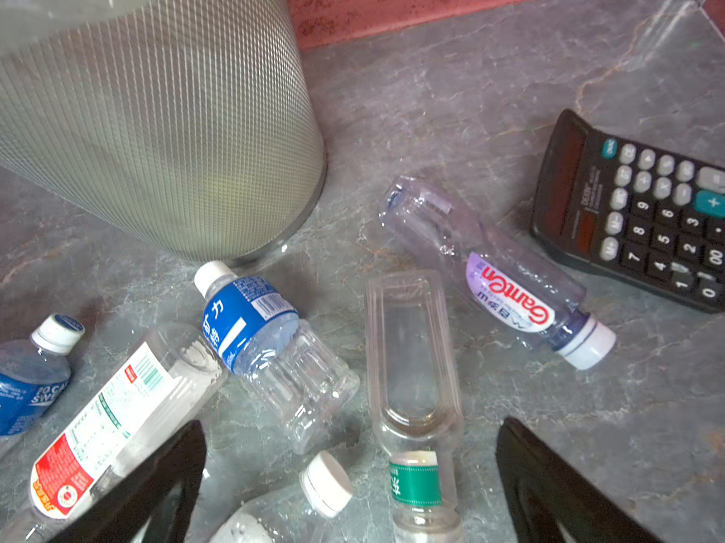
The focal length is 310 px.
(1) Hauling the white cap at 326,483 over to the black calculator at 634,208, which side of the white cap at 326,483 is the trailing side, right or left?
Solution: Left
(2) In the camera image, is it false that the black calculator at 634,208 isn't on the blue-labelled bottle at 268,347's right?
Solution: Yes
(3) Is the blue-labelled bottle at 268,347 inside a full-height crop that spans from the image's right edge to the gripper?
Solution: No
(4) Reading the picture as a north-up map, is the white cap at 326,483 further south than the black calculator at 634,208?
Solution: Yes
